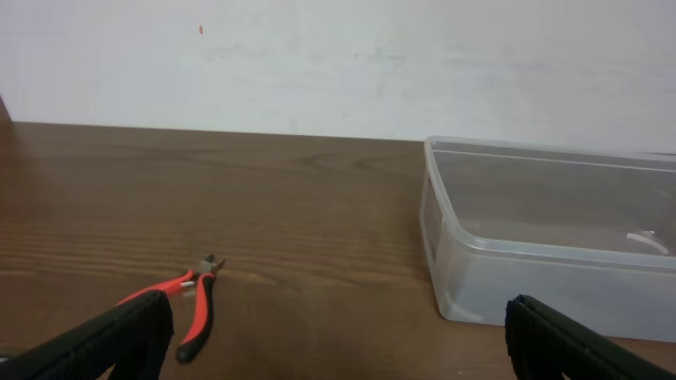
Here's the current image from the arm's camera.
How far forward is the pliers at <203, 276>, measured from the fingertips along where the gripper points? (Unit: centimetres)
17.5 cm.
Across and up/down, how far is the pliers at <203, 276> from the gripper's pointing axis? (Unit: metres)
Left: 0.124 m; down: 0.135 m.
